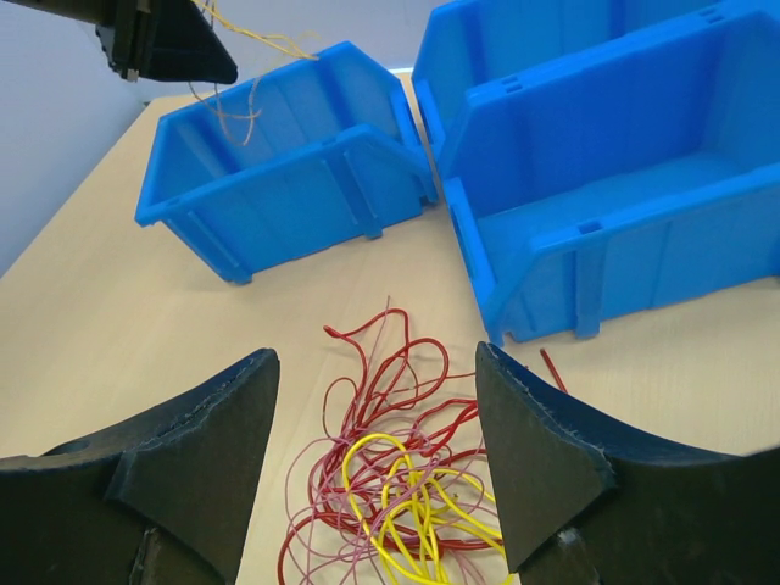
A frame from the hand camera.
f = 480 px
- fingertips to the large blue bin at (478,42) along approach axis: 39.0 cm
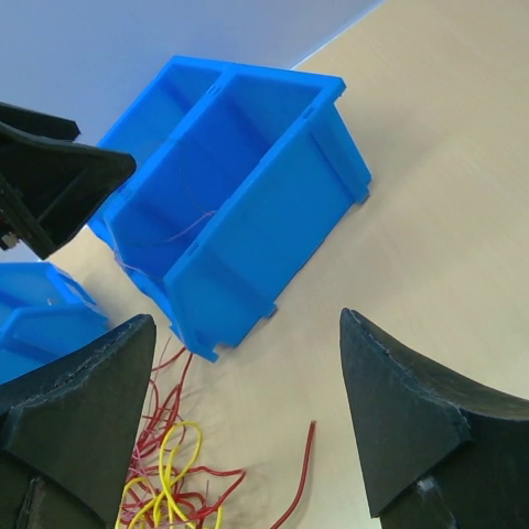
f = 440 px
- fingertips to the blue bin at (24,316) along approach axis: 16.0 cm
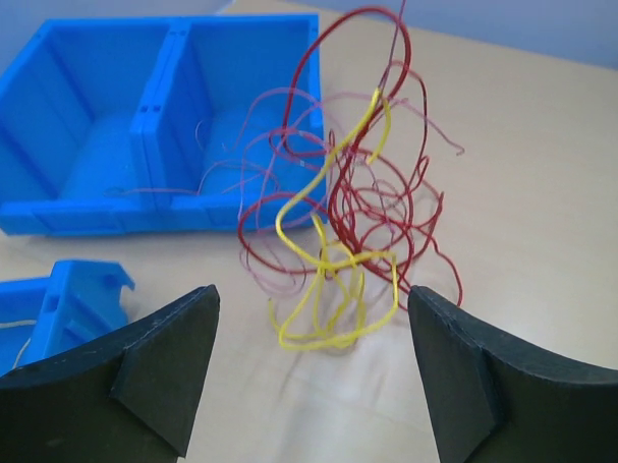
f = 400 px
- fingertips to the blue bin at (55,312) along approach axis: 3.5 cm
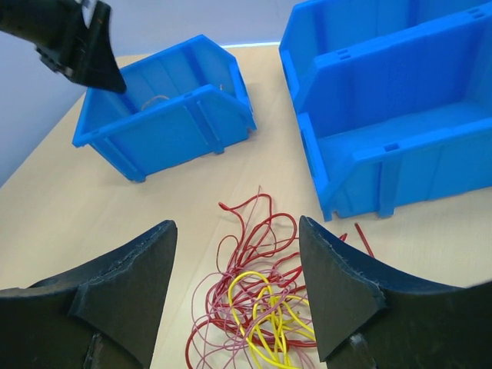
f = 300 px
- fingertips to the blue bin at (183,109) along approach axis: 24.6 cm
